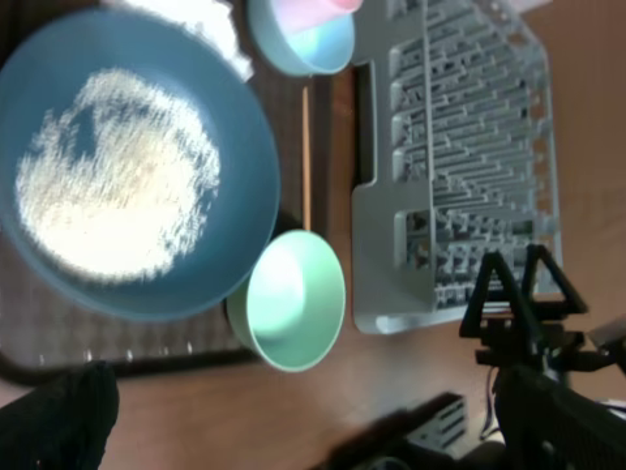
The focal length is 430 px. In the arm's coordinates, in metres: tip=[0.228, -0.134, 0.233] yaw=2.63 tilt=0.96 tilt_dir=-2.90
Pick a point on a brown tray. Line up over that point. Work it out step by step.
Brown tray: pixel (31, 334)
Spot straight below the gripper: (25, 324)
Error right in the image ≈ 0.005 m
Error up in the image ≈ -0.006 m
Image right, in the arm's axes = (cos(yaw), sin(yaw)) = (cos(2.63), sin(2.63)) = (-0.872, 0.490)
Image up, in the arm's axes = (-sin(yaw), cos(yaw)) = (-0.490, -0.872)
Move = error right × image right + error up × image up = 0.005 × (-0.872, 0.490) + (-0.006) × (-0.490, -0.872) = (-0.001, 0.008) m
Goal = tip + move = (0.228, -0.134) + (-0.001, 0.008) = (0.227, -0.126) m
Distance to move = √((-0.001)² + 0.008²) = 0.008 m
Already lined up (within 0.02 m)? 0.008 < 0.02, so yes
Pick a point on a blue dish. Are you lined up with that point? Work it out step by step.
Blue dish: pixel (98, 39)
Spot straight below the gripper: (25, 324)
Error right in the image ≈ 0.019 m
Error up in the image ≈ 0.184 m
Image right, in the arm's axes = (cos(yaw), sin(yaw)) = (cos(2.63), sin(2.63)) = (-0.872, 0.490)
Image up, in the arm's axes = (-sin(yaw), cos(yaw)) = (-0.490, -0.872)
Move = error right × image right + error up × image up = 0.019 × (-0.872, 0.490) + 0.184 × (-0.490, -0.872) = (-0.107, -0.151) m
Goal = tip + move = (0.228, -0.134) + (-0.107, -0.151) = (0.121, -0.285) m
Distance to move = √((-0.107)² + (-0.151)²) = 0.185 m
Lined up (within 0.02 m)? 0.185 ≥ 0.02, so no
